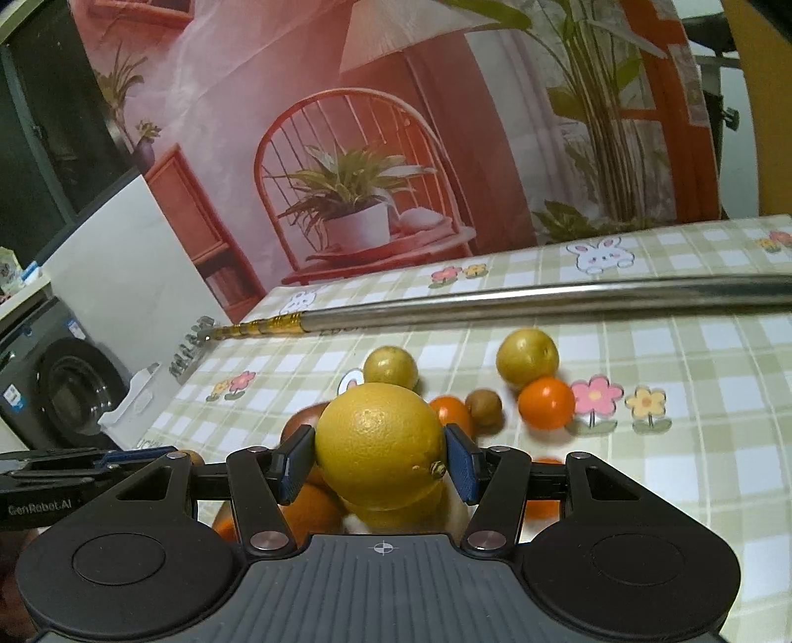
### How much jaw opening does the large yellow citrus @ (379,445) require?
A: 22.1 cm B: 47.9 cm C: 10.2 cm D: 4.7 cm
D

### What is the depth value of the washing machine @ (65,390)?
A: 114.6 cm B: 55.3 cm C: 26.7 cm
A

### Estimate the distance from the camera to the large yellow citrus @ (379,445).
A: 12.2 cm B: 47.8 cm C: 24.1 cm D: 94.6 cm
A

